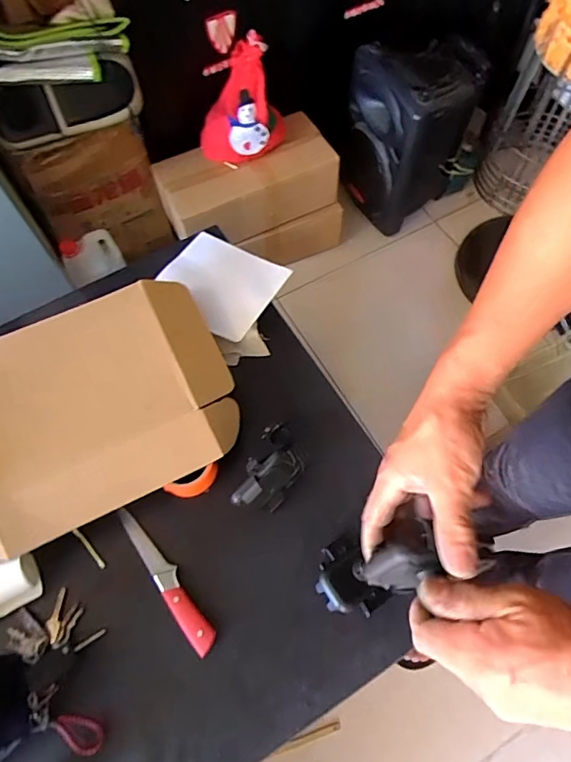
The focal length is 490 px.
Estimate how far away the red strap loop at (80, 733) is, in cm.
61.5
